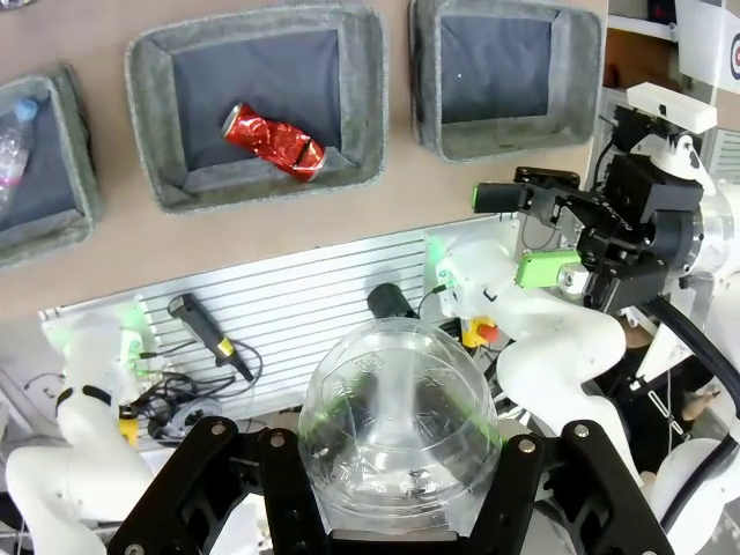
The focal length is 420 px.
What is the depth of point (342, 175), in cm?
51.6
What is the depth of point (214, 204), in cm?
45.8
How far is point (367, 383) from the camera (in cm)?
12.1
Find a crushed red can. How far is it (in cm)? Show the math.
Location: (279, 143)
Edges: (265, 159), (285, 122)
Size in the image = sqrt((285 - 265)**2 + (159 - 122)**2) = 42 px
True size ~ 4.9 cm
Distance from the camera = focal length * true size / size in the image = 420 * 4.9 / 42 = 49.0 cm
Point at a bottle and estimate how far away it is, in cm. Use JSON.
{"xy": [16, 138], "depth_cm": 36.4}
